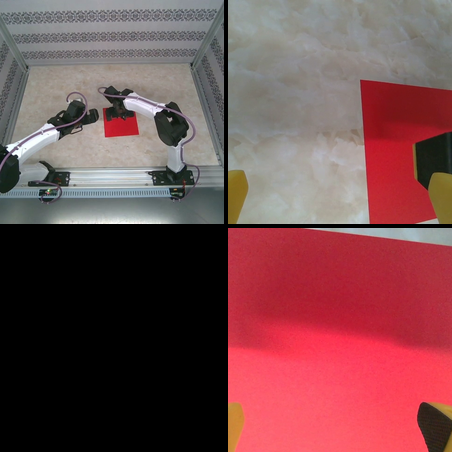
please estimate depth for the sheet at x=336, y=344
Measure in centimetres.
approx. 12.8 cm
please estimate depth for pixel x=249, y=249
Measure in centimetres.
approx. 11.0 cm
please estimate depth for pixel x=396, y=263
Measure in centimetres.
approx. 11.7 cm
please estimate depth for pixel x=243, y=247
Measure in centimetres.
approx. 10.9 cm
